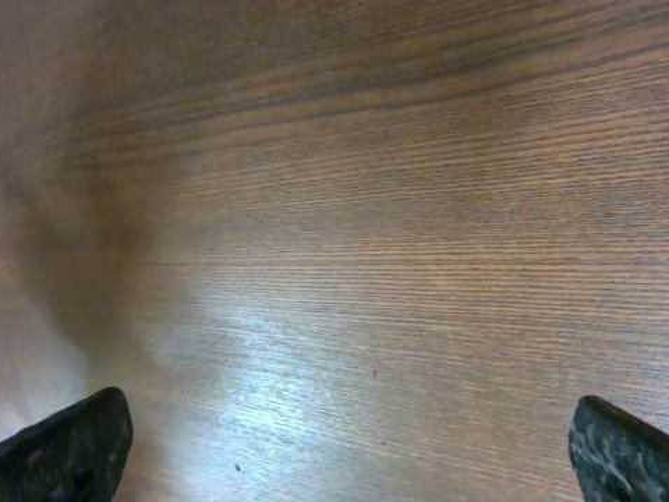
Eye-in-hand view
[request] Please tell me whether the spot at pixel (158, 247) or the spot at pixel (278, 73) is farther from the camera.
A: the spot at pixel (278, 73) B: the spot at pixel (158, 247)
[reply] B
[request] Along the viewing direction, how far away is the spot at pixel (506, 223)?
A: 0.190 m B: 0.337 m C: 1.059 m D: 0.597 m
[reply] A
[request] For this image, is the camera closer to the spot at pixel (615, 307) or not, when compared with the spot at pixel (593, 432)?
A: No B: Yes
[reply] A
